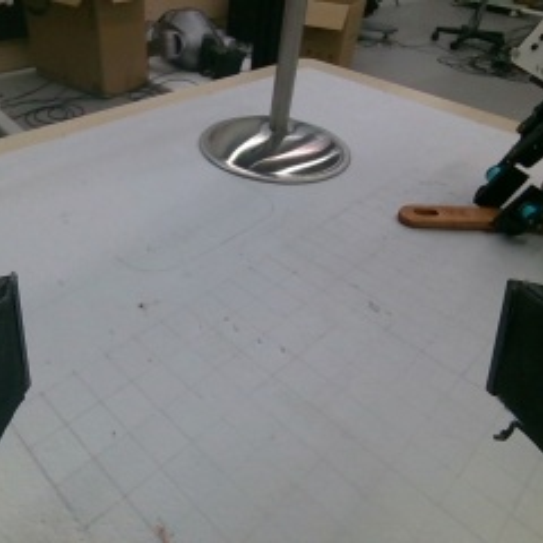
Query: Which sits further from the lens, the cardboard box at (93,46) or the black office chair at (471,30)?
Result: The black office chair.
